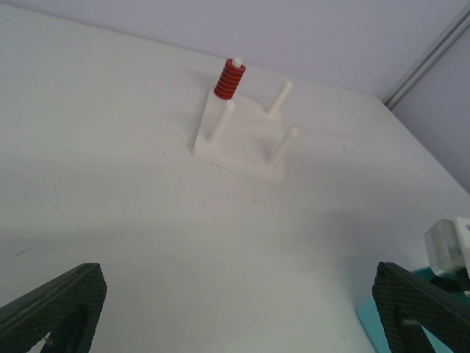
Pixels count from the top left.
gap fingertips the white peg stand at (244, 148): 281mm
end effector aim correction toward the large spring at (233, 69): left 1mm, up 38mm
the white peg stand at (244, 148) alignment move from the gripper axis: right 12mm, down 51mm
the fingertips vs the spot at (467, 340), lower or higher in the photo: higher
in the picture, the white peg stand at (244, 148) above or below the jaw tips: above
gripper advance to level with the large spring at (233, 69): 349mm
